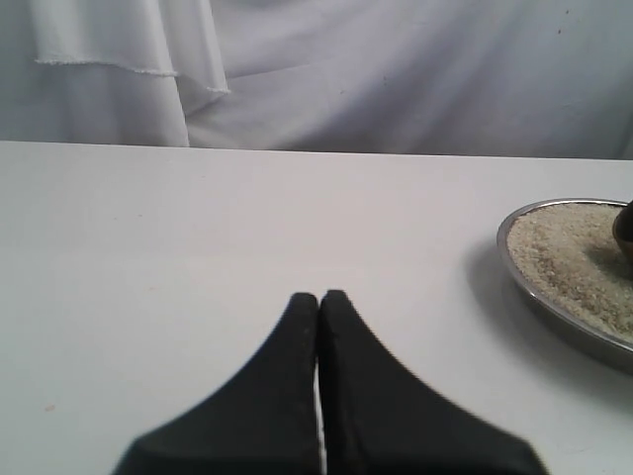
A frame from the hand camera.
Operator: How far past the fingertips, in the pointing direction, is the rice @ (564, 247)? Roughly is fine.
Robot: The rice @ (564, 247) is 30 cm ahead.
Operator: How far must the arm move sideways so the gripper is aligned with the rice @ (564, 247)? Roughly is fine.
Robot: Looks like 22 cm to the right.
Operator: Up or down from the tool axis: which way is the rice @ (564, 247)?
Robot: It's down.
